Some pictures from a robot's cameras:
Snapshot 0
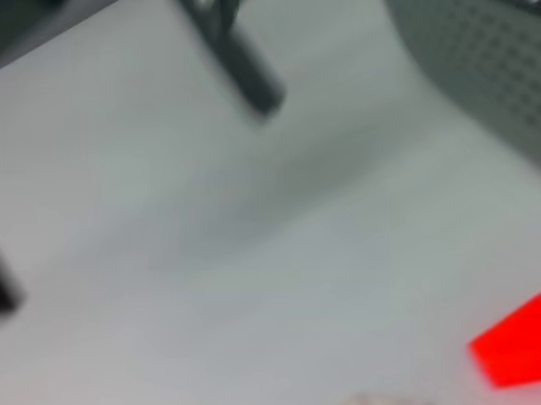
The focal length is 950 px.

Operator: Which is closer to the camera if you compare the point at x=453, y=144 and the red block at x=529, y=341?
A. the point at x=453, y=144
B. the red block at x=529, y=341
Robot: B
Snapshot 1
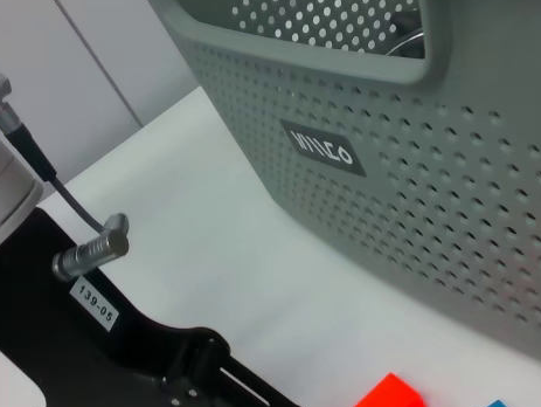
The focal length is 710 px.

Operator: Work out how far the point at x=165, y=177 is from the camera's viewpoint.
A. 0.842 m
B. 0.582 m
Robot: B
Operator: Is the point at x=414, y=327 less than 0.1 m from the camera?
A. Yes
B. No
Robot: B
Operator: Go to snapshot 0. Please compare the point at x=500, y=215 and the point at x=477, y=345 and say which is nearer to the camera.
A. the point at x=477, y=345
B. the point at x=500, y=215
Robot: A
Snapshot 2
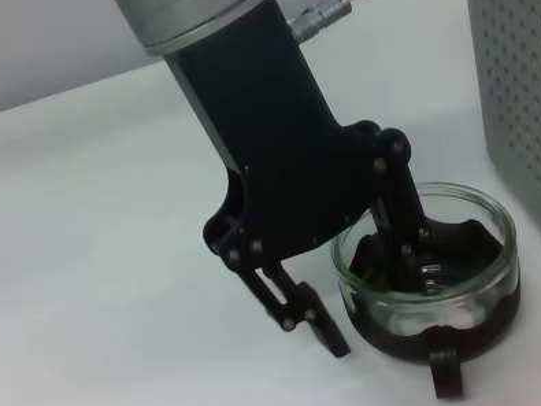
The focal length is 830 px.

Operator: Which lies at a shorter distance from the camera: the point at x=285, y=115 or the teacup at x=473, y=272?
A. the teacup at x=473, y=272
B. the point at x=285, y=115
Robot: B
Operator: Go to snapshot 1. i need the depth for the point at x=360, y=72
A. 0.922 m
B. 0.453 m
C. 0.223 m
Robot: C
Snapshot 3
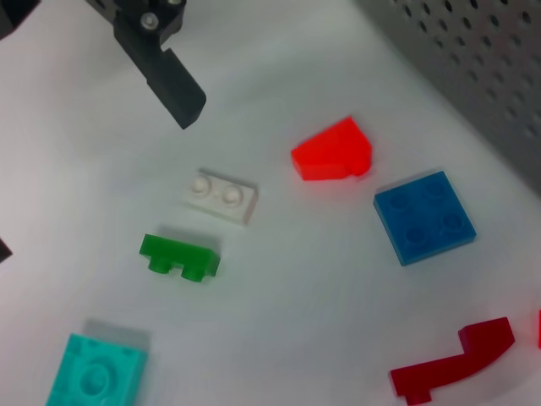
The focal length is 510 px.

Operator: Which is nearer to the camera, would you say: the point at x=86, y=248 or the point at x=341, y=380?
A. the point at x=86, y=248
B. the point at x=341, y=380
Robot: B
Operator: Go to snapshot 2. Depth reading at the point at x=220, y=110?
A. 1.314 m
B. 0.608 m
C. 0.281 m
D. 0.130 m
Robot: C
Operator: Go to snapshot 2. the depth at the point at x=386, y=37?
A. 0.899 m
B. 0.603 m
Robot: B
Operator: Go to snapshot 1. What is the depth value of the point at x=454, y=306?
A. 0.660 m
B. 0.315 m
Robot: B
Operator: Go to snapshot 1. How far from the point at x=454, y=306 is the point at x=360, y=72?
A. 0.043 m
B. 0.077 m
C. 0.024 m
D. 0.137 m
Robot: D
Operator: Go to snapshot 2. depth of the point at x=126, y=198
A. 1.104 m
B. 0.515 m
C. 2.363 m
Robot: B
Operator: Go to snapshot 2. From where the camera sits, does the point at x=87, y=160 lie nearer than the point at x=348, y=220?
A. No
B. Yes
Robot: A
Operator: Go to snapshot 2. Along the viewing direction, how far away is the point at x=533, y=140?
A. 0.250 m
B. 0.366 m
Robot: B
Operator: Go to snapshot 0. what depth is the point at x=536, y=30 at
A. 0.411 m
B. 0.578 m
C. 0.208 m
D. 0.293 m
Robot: D
